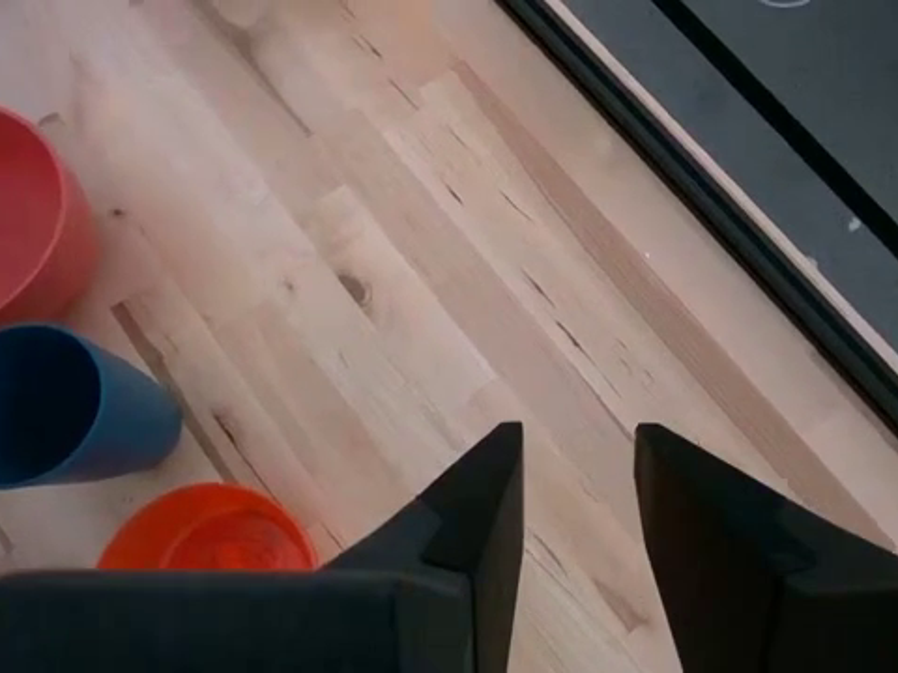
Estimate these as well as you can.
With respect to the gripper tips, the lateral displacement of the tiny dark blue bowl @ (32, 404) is 10.7 inches to the left.
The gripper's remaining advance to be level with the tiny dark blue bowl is 7.6 inches.
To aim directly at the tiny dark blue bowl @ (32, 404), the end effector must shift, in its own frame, down.
